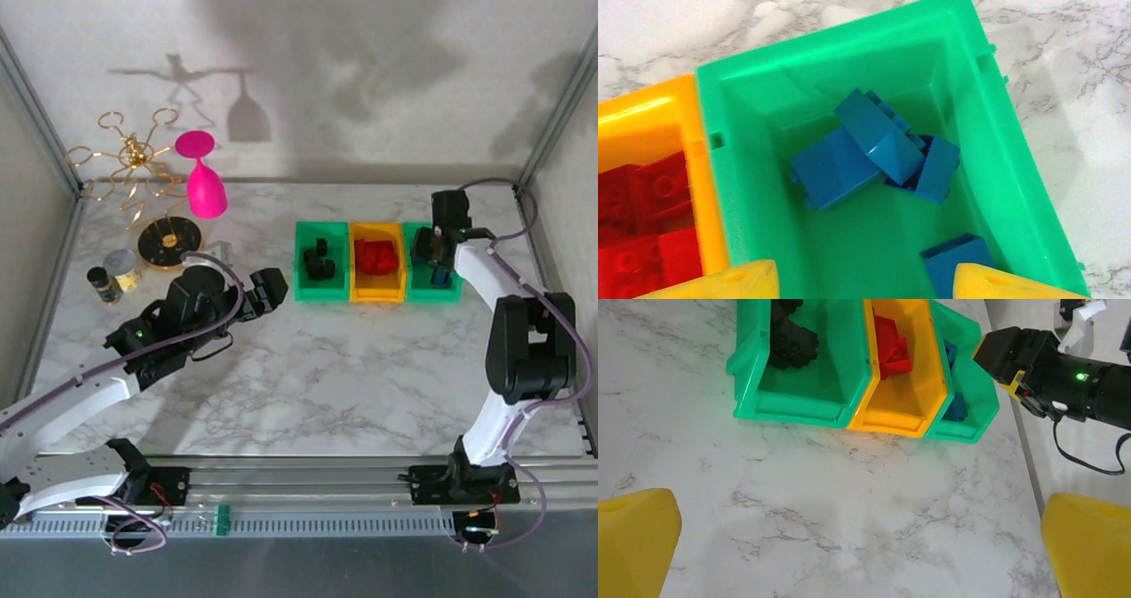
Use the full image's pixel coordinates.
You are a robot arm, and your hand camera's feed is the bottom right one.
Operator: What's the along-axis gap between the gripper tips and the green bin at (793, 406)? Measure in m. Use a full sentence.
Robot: The green bin at (793, 406) lies ahead of the gripper tips, along the gripper axis, by 0.220 m.
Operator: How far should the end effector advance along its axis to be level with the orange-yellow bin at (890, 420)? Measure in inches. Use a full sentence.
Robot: The axial distance from the jaws to the orange-yellow bin at (890, 420) is 11.0 in.
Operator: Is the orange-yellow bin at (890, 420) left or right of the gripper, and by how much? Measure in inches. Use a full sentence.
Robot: The horizontal offset in the image from the tool tip to the orange-yellow bin at (890, 420) is 1.3 in right.
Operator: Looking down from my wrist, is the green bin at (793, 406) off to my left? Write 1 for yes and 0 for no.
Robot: 1
